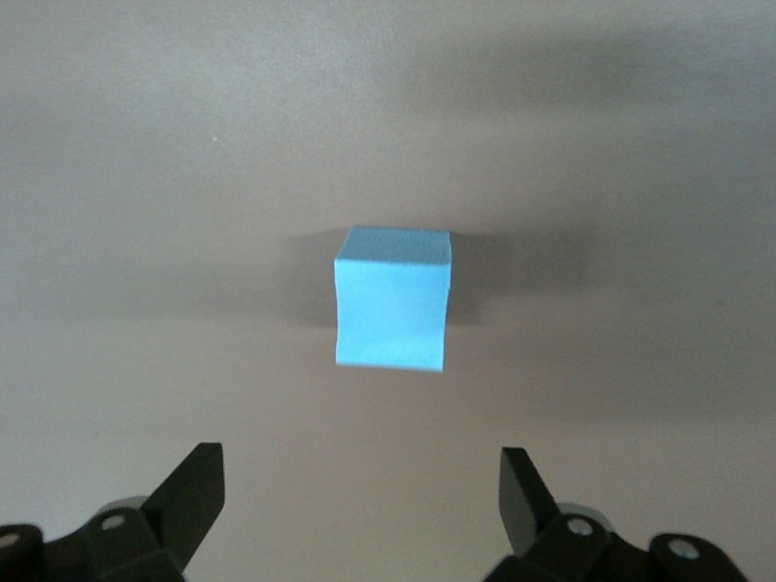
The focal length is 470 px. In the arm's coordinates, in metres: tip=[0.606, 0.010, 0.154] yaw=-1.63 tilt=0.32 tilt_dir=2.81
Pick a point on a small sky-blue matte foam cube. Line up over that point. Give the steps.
Small sky-blue matte foam cube: at (392, 272)
Where the gripper would land: (387, 345)
Offset right in the picture ≈ 0.004 m
Offset up in the picture ≈ 0.042 m
Picture right, in the arm's axes = (cos(yaw), sin(yaw)) = (cos(-1.63), sin(-1.63)) = (-0.059, -0.998)
Picture up, in the arm's axes = (-sin(yaw), cos(yaw)) = (0.998, -0.059)
Move = offset right × picture right + offset up × picture up = 0.004 × (-0.059, -0.998) + 0.042 × (0.998, -0.059) = (0.042, -0.006) m
New position = tip + move = (0.606, 0.010) + (0.042, -0.006) = (0.648, 0.004) m
Length of the move = √(0.042² + (-0.006)²) = 0.042 m
Lined up already (within 0.02 m)? 0.042 ≥ 0.02, so no
